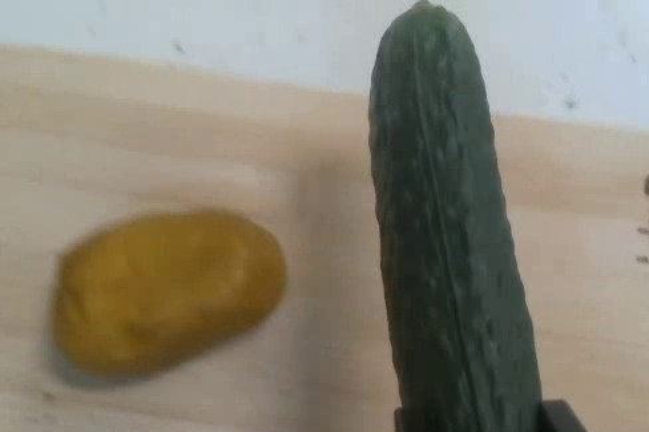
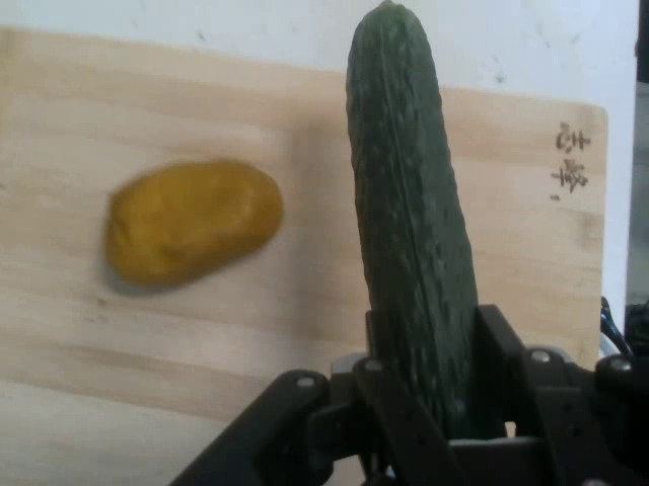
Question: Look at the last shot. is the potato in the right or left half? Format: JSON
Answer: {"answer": "left"}

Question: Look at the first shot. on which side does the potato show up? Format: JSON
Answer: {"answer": "left"}

